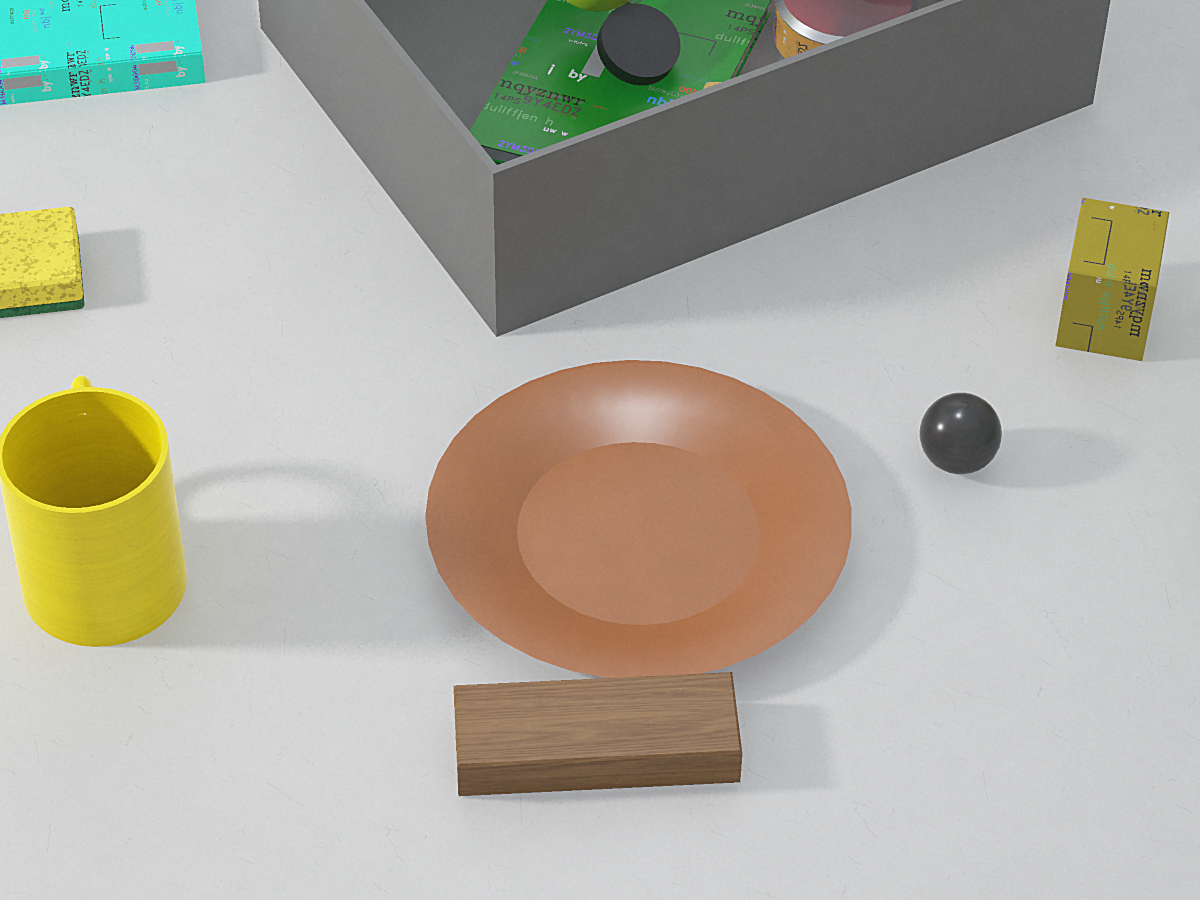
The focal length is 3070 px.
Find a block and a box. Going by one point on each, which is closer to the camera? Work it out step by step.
Block: at (597, 734), depth ≈ 145.9 cm
Box: at (1112, 279), depth ≈ 162.8 cm
Compare the depths: 145.9 < 162.8
Closer: block
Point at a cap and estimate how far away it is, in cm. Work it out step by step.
Location: (638, 44)
Edge pixels: (604, 21), (672, 67)
Span in pixels = sqrt((672 - 604)^2 + (67 - 21)^2) = 82 px
Physical span ≈ 4.8 cm
Depth = focal length * physical span / span in pixels = 3070 * 4.8 / 82 = 179.7 cm
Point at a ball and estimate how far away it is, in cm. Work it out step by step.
Location: (960, 433)
Edge pixels: (919, 433), (1001, 433)
Span in pixels = 1001 - 919 = 82 px
Physical span ≈ 4.2 cm
Depth = focal length * physical span / span in pixels = 3070 * 4.2 / 82 = 157.2 cm
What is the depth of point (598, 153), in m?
1.618
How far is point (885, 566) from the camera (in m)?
1.566
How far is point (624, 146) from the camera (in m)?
1.624
